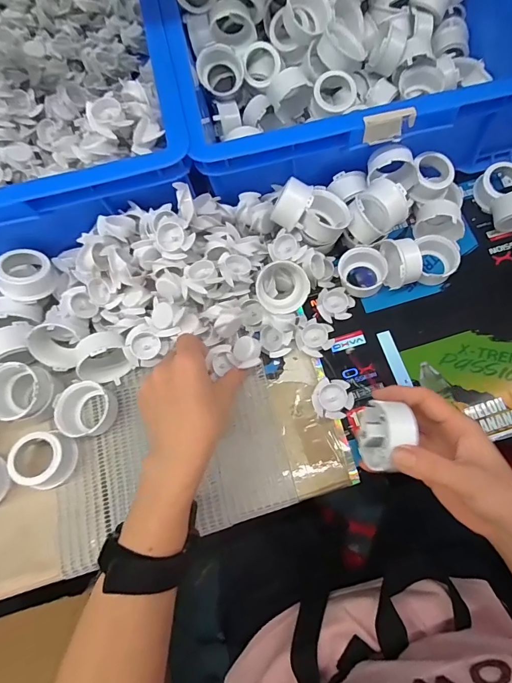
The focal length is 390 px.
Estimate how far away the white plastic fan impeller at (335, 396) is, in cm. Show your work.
Endpoints: (311, 398), (354, 398)
Physical size ≈ 4.3 cm
Size in pixels = 354 - 311 = 43 px
Depth = focal length · physical size / size in pixels = 390 · 4.3 / 43 = 39.0 cm
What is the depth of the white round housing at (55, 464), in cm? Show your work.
Endpoints: (6, 460), (78, 460)
Physical size ≈ 6.7 cm
Size in pixels = 78 - 6 = 72 px
Depth = focal length · physical size / size in pixels = 390 · 6.7 / 72 = 36.3 cm
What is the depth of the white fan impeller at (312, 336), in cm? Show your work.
Endpoints: (295, 341), (333, 341)
Physical size ≈ 4.1 cm
Size in pixels = 333 - 295 = 38 px
Depth = focal length · physical size / size in pixels = 390 · 4.1 / 38 = 42.1 cm
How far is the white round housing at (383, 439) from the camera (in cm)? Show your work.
Endpoints: (387, 401), (387, 472)
Physical size ≈ 5.7 cm
Size in pixels = 472 - 401 = 71 px
Depth = focal length · physical size / size in pixels = 390 · 5.7 / 71 = 31.3 cm
